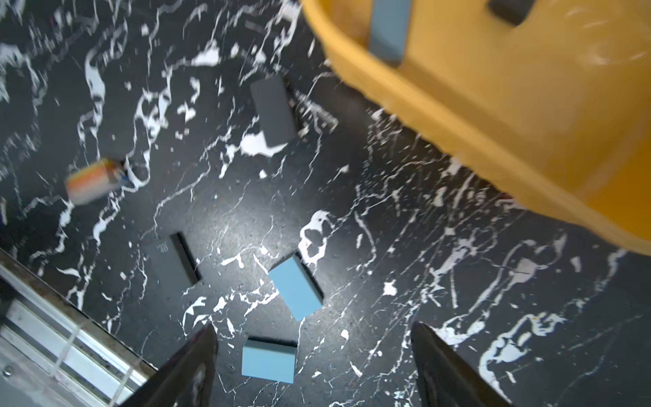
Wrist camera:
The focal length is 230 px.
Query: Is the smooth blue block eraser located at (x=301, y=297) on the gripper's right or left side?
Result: Confirmed: left.
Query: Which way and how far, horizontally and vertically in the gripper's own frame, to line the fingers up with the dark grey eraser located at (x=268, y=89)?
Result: The alignment correction needed for the dark grey eraser located at (x=268, y=89) in the gripper's own frame is 0.037 m to the left and 0.084 m up.
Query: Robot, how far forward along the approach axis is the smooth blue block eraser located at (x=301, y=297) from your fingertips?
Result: Around 0.066 m forward.
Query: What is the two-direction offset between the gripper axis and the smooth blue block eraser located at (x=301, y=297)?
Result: Move 0.013 m to the left and 0.051 m down.
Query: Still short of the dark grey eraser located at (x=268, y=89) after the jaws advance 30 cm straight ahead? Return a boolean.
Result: False
